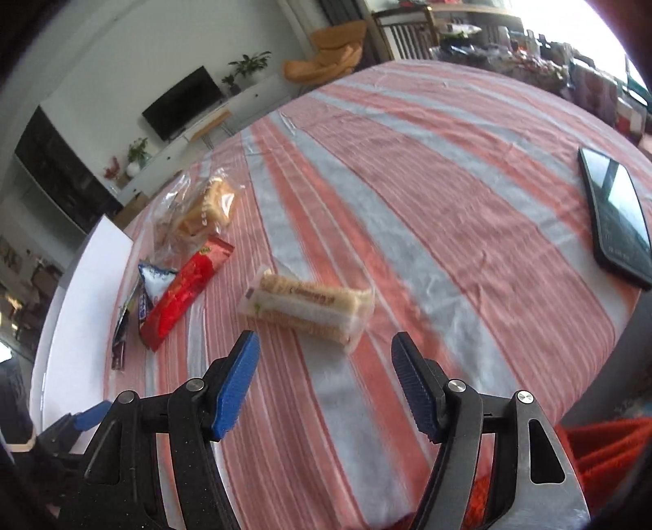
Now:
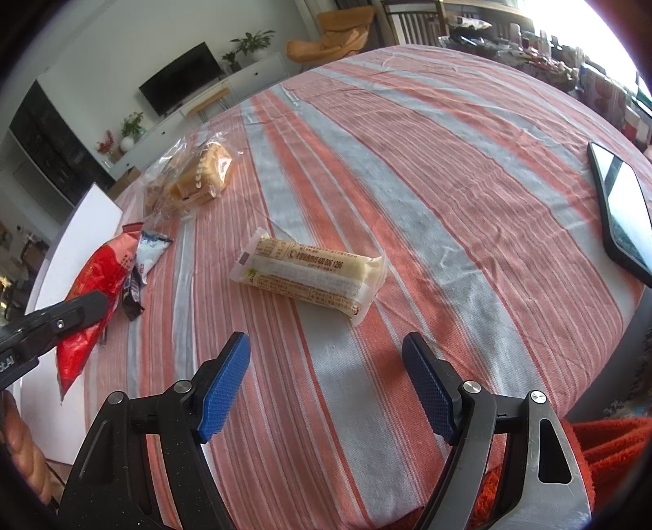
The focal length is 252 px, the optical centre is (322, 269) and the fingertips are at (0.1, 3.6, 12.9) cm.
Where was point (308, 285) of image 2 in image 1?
[306, 318]
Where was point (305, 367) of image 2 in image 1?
[306, 390]
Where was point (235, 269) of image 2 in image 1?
[242, 303]
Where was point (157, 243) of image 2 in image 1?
[169, 276]
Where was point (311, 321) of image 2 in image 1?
[310, 350]
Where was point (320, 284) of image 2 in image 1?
[315, 317]
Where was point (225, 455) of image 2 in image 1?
[236, 465]
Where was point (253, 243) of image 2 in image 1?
[257, 278]
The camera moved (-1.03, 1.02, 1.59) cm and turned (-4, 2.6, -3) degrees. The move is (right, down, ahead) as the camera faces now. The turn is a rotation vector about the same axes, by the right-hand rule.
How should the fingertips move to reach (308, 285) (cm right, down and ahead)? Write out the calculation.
Same point in image 1: (306, 318)
Lens distortion: small
With the camera's turn undone = (306, 318) rotated by (4, -2.6, 3) degrees = (293, 299)
Shift in x = 293 - 308 = -15 px
Pixels from centre = 293 - 322 = -29 px
Depth = (focal length * move right - pixels from centre * move ahead) / shift = (252 * (-1.03) - (-29) * 1.59) / (-15) = (-259.56 - (-46.11)) / (-15) = -213.45 / (-15) = 14.2 cm
Right of the camera = (x - centre x) * depth / focal length = (308 - 322) * 14.2 / 252 = -0.8 cm
Down from the camera = (y - centre y) * depth / focal length = (285 - 269) * 14.2 / 252 = 0.9 cm
From the fingertips = (right, down, depth) - fingertips = (-0.8, 0.9, 14.2) - (0.1, 3.6, 12.9) = (-0.9, -2.7, 1.3) cm
Would the fingertips close on that exact spot? no
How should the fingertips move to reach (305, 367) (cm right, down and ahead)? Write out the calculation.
Same point in image 1: (306, 390)
Lens distortion: small
With the camera's turn undone = (306, 390) rotated by (4, -2.6, 3) degrees = (289, 368)
Shift in x = 289 - 305 = -16 px
Pixels from centre = 289 - 322 = -33 px
Depth = (focal length * move right - pixels from centre * move ahead) / shift = (252 * (-1.03) - (-33) * 1.59) / (-16) = (-259.56 - (-52.47)) / (-16) = -207.09 / (-16) = 12.9 cm
Right of the camera: about -0.9 cm
Down from the camera: about 5.3 cm
From the fingertips = (right, down, depth) - fingertips = (-0.9, 5.3, 12.9) - (0.1, 3.6, 12.9) = (-1.0, 1.7, 0.0) cm
Would the fingertips close on that exact spot? maybe
